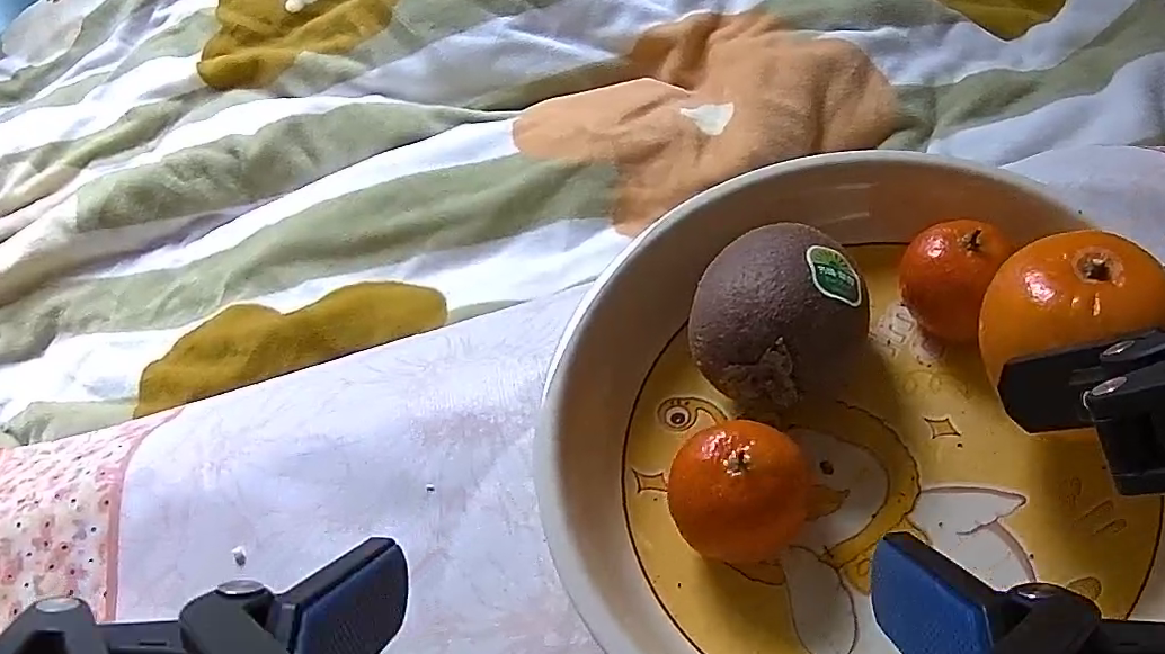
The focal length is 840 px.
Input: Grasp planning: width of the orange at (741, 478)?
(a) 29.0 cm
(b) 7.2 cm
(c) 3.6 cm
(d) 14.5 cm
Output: (c) 3.6 cm
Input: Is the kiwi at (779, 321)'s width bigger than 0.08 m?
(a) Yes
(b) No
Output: (b) No
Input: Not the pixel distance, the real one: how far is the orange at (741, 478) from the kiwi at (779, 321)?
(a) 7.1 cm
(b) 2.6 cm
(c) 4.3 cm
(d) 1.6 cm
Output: (c) 4.3 cm
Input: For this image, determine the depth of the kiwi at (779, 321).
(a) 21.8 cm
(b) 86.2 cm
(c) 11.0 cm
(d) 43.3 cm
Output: (a) 21.8 cm
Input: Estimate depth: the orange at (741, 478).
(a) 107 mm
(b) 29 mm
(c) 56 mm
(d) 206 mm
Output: (d) 206 mm
